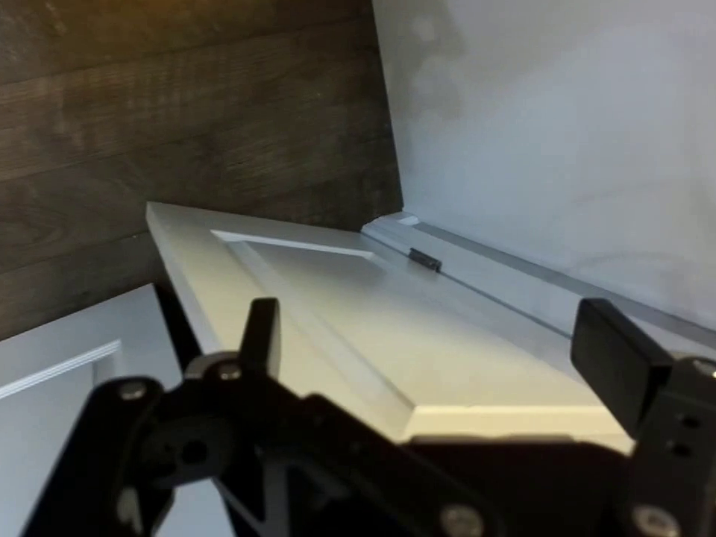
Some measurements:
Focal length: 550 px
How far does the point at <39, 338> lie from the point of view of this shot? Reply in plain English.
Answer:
The distance from the camera to the point at <39, 338> is 37.2 in.
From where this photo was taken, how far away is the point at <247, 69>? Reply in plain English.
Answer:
From the lens, the point at <247, 69> is about 41.0 in away.
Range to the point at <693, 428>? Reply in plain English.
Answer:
The camera is separated from the point at <693, 428> by 3.7 in.
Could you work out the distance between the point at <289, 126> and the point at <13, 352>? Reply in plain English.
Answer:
The point at <13, 352> lies at a distance from the point at <289, 126> of about 26.0 in.
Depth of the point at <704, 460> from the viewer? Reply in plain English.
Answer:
Seen from the camera, the point at <704, 460> lies at a depth of 3.4 in.
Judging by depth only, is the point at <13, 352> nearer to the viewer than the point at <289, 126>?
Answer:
yep
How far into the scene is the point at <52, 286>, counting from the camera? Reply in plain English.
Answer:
Along the camera's viewing axis, the point at <52, 286> is 39.3 in out.
